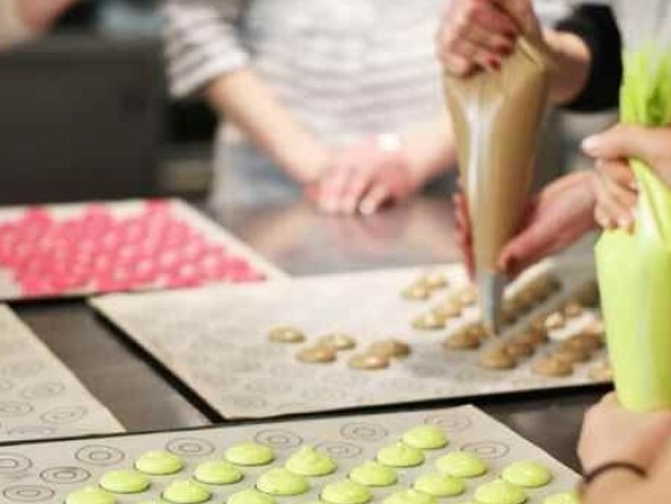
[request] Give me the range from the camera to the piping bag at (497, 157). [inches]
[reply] From where the picture was taken, the piping bag at (497, 157) is about 90.5 in away.
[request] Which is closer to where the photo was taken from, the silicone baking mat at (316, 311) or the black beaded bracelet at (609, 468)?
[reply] From the camera's viewpoint, the closer of the silicone baking mat at (316, 311) and the black beaded bracelet at (609, 468) is the black beaded bracelet.
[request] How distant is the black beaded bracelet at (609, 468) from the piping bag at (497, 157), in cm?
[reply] The black beaded bracelet at (609, 468) lies at a distance from the piping bag at (497, 157) of about 60.6 cm.
